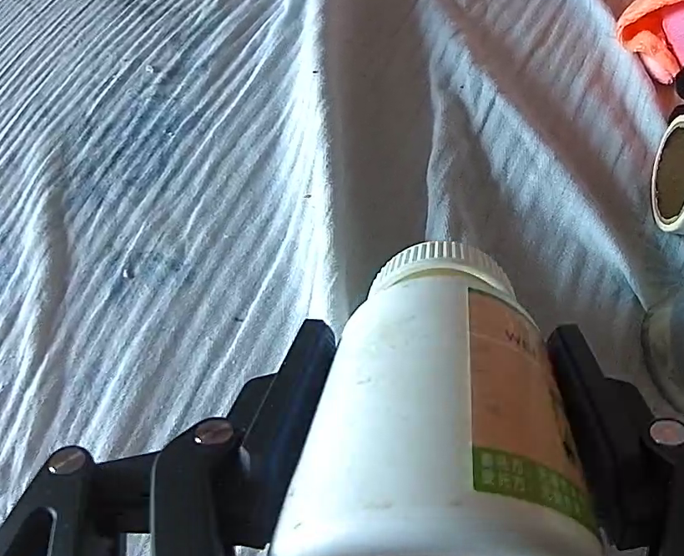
### Distance of the point at x=318, y=372 from the lens? Use inches. Digits only.
4.0

### Distance of the point at x=412, y=270 from the lens? Use inches. Digits only.
4.4

### Distance of the point at x=332, y=121 from the lens? Use inches. Digits only.
7.3

